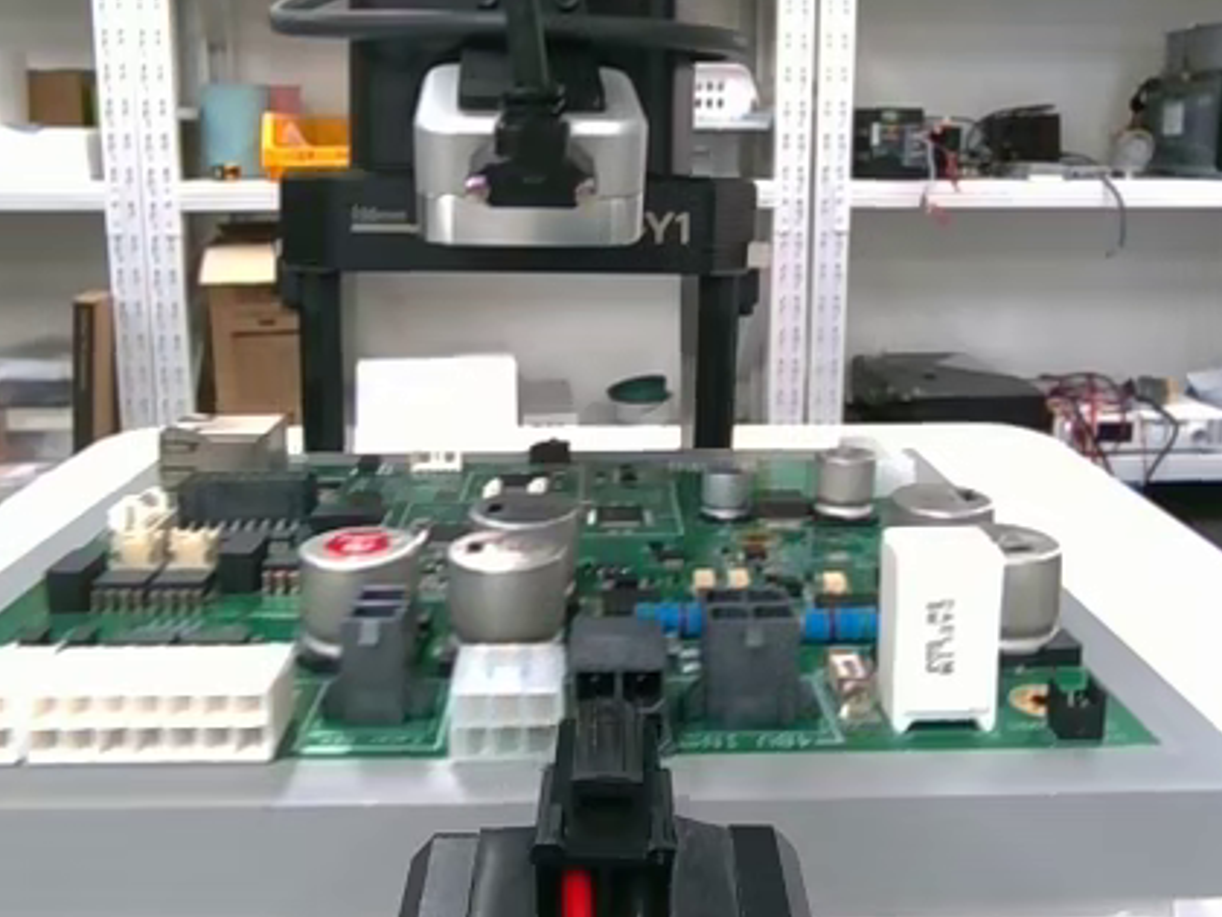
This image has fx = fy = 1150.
(1) Direction check: does moving the white multi-pin connector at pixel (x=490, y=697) to the white block at pixel (x=941, y=606) mean going left or right in the image?
Solution: Right.
(2) In terms of width, is the white multi-pin connector larger than 1.2 inches?
Solution: No.
(3) Please say whether the white block at pixel (x=941, y=606) is too wide for gripper fingers that open to 2 inches.
Solution: No.
